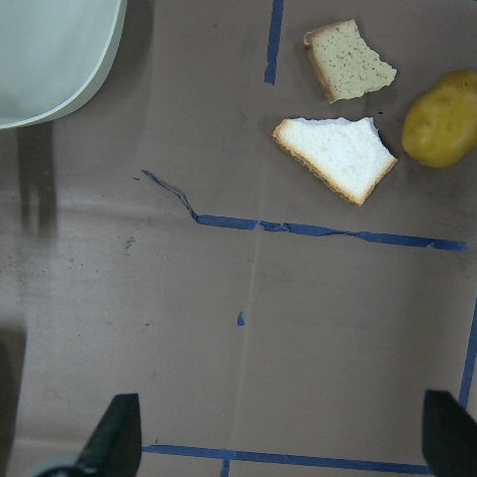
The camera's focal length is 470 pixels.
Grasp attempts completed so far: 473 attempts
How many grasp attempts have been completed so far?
So far, 473 grasp attempts have been completed.
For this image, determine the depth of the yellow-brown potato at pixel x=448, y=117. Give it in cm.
about 40.3 centimetres
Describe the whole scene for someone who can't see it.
A camera looks down on a brownish-grey surface marked with strips of blue tape. Two cut pieces of bread and a yellowish potato-like item lie towards the top right, and part of a pale rounded container shows at the top left. Dark gripper fingers poke in at the bottom corners.
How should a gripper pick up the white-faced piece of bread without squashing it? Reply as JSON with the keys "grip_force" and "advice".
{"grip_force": "light", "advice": "Close the fingers gently on opposite crust edges and stop as soon as they make contact, since the soft bread crushes easily."}
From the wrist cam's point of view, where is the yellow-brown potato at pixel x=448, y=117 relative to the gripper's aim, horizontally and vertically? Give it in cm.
16.3 centimetres to the right; 13.3 centimetres up
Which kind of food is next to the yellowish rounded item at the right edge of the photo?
Pieces of bread
